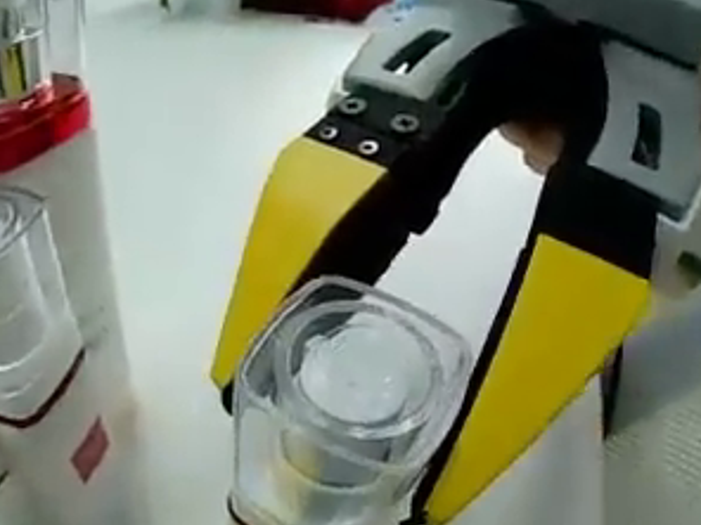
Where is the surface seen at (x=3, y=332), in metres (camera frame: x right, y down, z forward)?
(-0.065, 0.011, 0.077)

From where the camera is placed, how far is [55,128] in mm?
101

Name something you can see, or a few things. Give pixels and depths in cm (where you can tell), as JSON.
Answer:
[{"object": "clear-capped bottle", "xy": [342, 438]}, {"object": "red collar", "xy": [15, 131], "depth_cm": 9.1}, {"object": "white worktop", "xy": [235, 119], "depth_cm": 41.7}]

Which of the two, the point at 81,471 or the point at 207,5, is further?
the point at 207,5

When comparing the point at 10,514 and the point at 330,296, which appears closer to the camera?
the point at 330,296

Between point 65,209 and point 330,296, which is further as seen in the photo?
point 65,209

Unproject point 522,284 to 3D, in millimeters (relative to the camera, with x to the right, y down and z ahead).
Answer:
(26, 3, 73)

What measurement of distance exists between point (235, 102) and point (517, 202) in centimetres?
26.7

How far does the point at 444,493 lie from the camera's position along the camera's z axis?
0.063 metres

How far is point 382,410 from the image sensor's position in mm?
63

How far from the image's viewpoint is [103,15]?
75.7cm

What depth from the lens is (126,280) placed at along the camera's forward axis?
23.8 centimetres

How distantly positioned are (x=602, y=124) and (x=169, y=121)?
374mm

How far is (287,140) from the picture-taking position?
0.397 meters

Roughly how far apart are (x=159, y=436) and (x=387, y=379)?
0.144m

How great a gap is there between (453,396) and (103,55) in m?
0.644

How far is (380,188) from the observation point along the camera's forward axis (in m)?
0.089

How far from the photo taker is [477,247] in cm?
32.8
